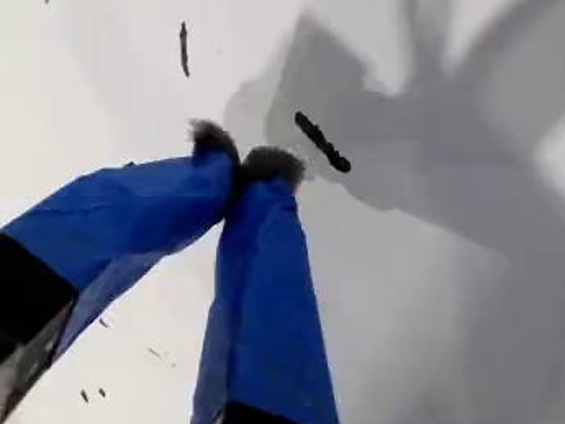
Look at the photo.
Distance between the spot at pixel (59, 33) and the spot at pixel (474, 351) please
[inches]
5.5 inches
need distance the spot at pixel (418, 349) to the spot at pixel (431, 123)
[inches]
2.1 inches
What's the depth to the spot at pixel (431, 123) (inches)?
6.6 inches
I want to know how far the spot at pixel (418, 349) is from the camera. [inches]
7.3 inches
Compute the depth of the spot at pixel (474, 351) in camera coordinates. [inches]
7.0 inches
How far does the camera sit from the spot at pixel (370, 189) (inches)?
7.1 inches
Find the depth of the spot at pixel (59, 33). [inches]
8.8 inches
